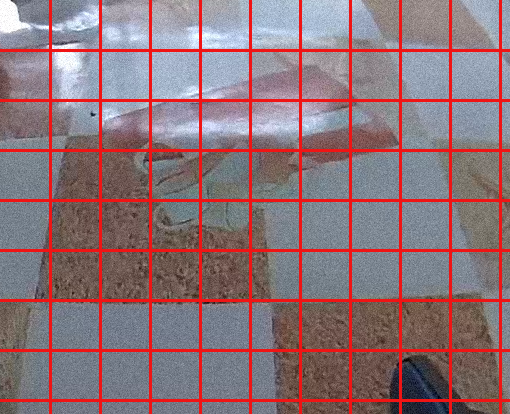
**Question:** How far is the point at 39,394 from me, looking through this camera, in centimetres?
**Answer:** 10.5

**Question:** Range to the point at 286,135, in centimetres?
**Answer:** 16.5

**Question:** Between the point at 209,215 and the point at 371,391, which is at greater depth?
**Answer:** point at 209,215

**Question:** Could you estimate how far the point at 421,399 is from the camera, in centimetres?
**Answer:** 9.6

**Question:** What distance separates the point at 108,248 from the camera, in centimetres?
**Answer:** 13.3

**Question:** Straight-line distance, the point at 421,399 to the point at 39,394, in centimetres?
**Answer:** 9.3

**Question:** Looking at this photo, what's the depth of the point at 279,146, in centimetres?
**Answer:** 16.1

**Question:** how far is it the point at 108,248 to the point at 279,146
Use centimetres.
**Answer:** 6.7

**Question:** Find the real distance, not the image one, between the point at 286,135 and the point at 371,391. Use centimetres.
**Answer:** 9.0

